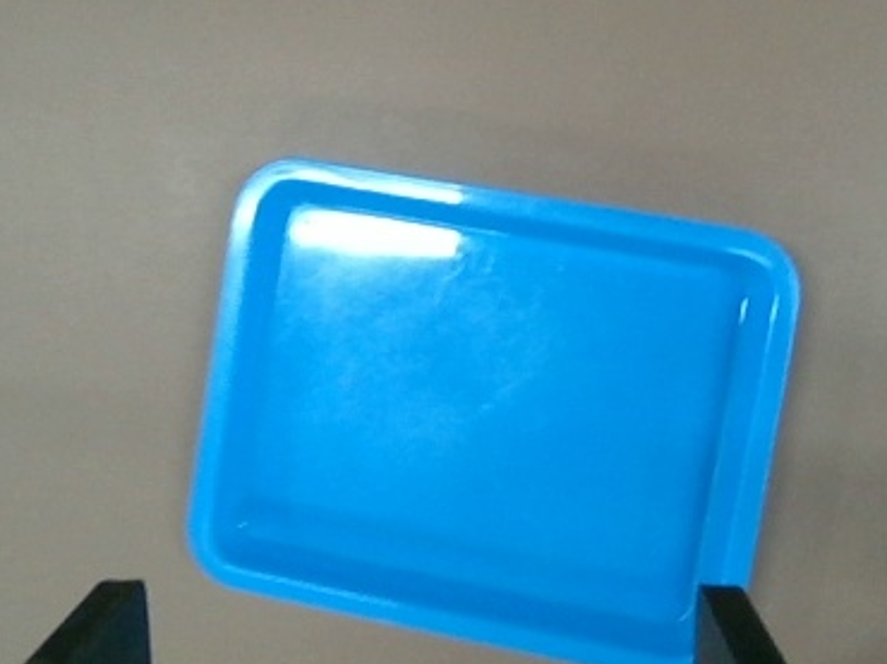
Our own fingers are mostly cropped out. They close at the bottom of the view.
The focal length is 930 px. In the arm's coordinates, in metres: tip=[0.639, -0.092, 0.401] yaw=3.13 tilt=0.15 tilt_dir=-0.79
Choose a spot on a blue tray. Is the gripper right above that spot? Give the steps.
Blue tray: at (497, 406)
Going straight down, the gripper lands at: (536, 398)
Offset right in the image ≈ -0.024 m
Offset up in the image ≈ -0.004 m
Image right, in the arm's axes = (cos(yaw), sin(yaw)) = (cos(3.13), sin(3.13)) = (-1.000, 0.012)
Image up, in the arm's axes = (-sin(yaw), cos(yaw)) = (-0.012, -1.000)
Move = offset right × image right + offset up × image up = -0.024 × (-1.000, 0.012) + (-0.004) × (-0.012, -1.000) = (0.024, 0.004) m
Goal = tip + move = (0.639, -0.092) + (0.024, 0.004) = (0.663, -0.088) m
Distance to move = √(0.024² + 0.004²) = 0.024 m
Lined up (within 0.02 m)? 0.024 ≥ 0.02, so no
